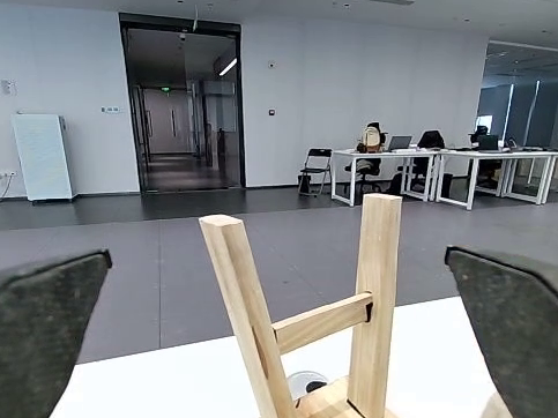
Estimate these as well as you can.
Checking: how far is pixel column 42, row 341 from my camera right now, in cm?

7.7 cm.

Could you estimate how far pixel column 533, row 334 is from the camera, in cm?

6.5 cm.

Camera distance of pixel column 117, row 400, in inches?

15.3 in.

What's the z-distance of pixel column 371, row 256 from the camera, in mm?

295 mm.

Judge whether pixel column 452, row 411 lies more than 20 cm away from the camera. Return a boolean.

True

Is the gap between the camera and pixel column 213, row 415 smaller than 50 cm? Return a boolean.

True

